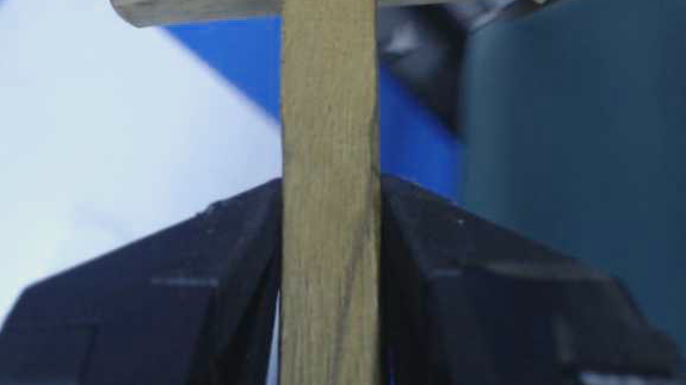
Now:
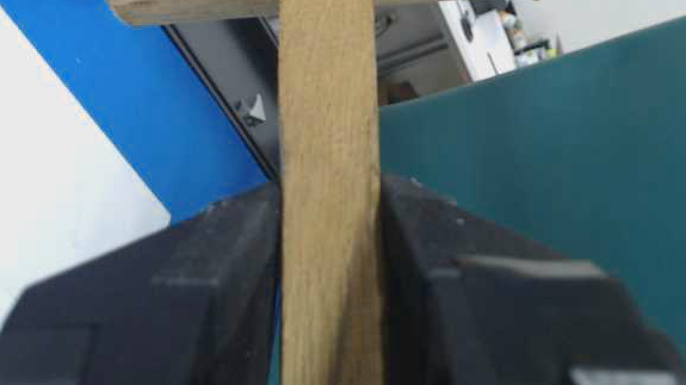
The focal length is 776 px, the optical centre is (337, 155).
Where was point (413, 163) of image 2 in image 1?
[578, 67]
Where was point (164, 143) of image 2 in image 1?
hidden
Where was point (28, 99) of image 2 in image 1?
[162, 83]
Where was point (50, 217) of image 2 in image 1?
[203, 191]
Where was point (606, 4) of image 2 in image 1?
out of view
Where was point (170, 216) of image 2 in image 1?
hidden
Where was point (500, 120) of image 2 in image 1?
[669, 0]
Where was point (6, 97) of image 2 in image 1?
[140, 85]
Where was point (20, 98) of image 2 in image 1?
[154, 83]
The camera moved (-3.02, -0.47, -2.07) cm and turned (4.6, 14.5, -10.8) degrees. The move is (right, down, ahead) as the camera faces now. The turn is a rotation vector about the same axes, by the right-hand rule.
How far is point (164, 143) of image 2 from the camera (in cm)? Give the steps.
Same point in image 1: hidden, so can't triangulate
Estimated depth ≈ 54.3 cm
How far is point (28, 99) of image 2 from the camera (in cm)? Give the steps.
Same point in image 1: (162, 83)
Lens distortion: small
Corrected for the turn = (162, 83) rotated by (-4.6, -14.5, 10.8) degrees = (-46, 88)
Parallax in x = -46 − 28 = -74 px
Pixels from centre = -46 − 337 = -383 px
Depth = (focal length × move right − pixels from centre × move ahead) / parallax = (776 × (-3.02) − (-383) × (-2.07)) / (-74) = (-2343.52 − 792.81) / (-74) = -3136.33 / (-74) = 42.4 cm
